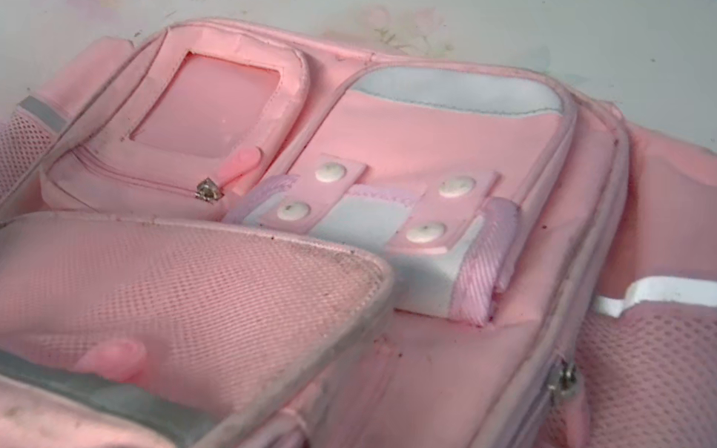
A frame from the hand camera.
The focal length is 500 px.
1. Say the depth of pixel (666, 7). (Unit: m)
It's roughly 0.407 meters from the lens.
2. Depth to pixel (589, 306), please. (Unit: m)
About 0.201 meters.
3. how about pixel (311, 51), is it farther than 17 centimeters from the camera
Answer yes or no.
yes
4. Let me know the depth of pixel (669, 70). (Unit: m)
It's about 0.374 meters away.
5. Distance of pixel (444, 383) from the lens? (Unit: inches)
The camera is 5.8 inches from pixel (444, 383).
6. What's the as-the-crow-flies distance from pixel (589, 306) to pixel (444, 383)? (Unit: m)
~0.080 meters
